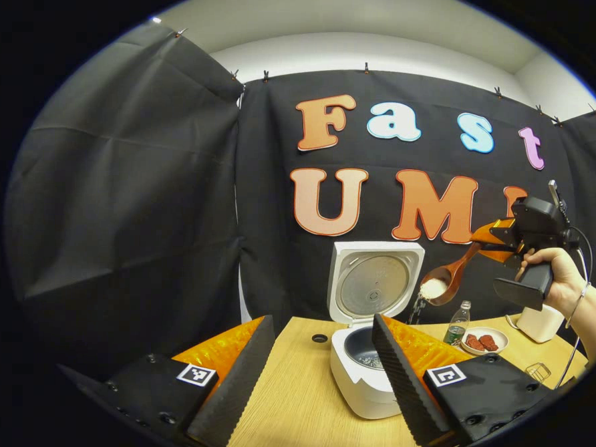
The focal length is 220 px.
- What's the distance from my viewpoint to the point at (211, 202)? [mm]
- Approx. 815 millimeters
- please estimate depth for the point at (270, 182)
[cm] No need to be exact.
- Approx. 94 centimeters
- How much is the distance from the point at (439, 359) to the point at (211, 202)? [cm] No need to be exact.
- Approx. 88 centimeters
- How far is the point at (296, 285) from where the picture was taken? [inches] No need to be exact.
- Approx. 38 inches
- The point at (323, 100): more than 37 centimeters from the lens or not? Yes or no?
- Yes
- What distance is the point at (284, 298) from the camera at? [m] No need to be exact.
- Approx. 0.98 meters
